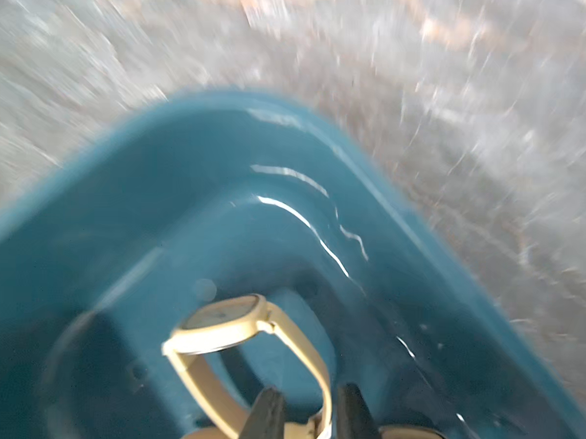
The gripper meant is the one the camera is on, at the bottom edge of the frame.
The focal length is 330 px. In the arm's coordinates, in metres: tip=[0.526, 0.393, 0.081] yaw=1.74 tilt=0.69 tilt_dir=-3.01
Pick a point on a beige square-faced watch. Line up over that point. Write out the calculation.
Beige square-faced watch: pixel (230, 322)
Spot straight below the gripper: (305, 382)
Offset right in the picture ≈ -0.027 m
Offset up in the picture ≈ 0.024 m
Picture right, in the arm's axes = (cos(yaw), sin(yaw)) = (cos(1.74), sin(1.74)) = (-0.168, 0.986)
Picture up, in the arm's axes = (-sin(yaw), cos(yaw)) = (-0.986, -0.168)
Move = offset right · picture right + offset up · picture up = -0.027 · (-0.168, 0.986) + 0.024 · (-0.986, -0.168) = (-0.019, -0.031) m
New position = tip + move = (0.526, 0.393) + (-0.019, -0.031) = (0.507, 0.362) m
Length of the move = √((-0.019)² + (-0.031)²) = 0.036 m
Lined up already (within 0.02 m)? 0.036 ≥ 0.02, so no
